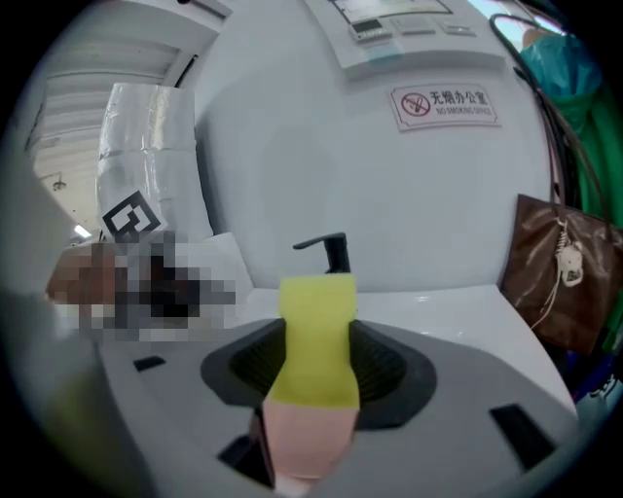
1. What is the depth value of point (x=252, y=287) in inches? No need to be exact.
21 inches from the camera.
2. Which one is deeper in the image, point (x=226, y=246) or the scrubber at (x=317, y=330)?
Probably point (x=226, y=246).
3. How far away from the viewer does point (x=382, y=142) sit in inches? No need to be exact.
10 inches, roughly.
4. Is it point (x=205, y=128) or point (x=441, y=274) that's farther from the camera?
I'd go with point (x=205, y=128).
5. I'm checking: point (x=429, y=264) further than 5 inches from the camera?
Yes.
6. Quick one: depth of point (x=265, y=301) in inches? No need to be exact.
Point (x=265, y=301) sits about 17 inches away.
